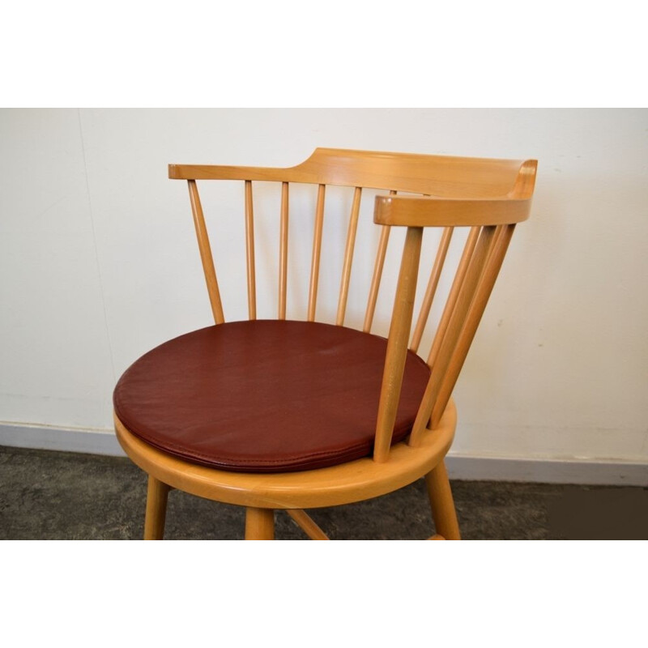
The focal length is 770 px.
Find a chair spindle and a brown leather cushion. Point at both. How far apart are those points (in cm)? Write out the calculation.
Chair spindle: pixel (398, 343), depth ~ 77.6 cm
Brown leather cushion: pixel (264, 395), depth ~ 94.3 cm
Difference in the image plane ~ 16.2 cm
Depth difference = 94.3 - 77.6 = 16.7 cm
Total distance = sqrt(difference in the image plane**2 + depth difference**2) = sqrt(16.2**2 + 16.7**2) = 23.3 cm
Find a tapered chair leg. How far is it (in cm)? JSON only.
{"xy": [442, 503], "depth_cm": 103.5}
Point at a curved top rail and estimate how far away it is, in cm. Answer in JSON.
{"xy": [385, 174], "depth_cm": 112.2}
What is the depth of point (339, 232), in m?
1.37
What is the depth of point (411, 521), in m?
1.42
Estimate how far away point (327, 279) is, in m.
1.40
